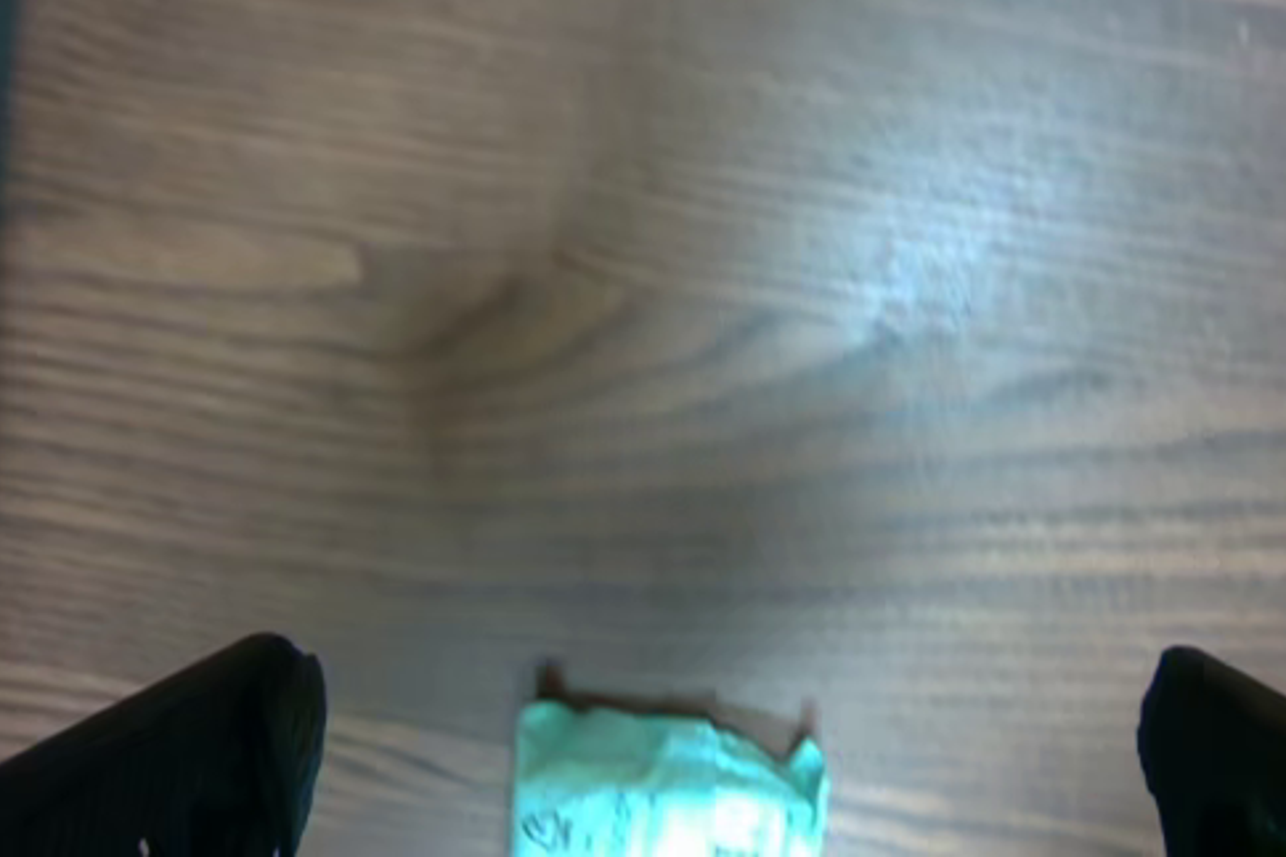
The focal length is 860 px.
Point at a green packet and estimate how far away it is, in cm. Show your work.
Location: (643, 786)
Edge pixels: (515, 778), (825, 778)
Size in pixels = 825 - 515 = 310 px
Physical size ≈ 7.7 cm
Distance from the camera = focal length × physical size / size in pixels = 860 × 7.7 / 310 = 21.4 cm
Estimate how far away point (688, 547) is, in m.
0.220
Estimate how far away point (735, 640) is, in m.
0.223
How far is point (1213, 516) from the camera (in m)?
0.217
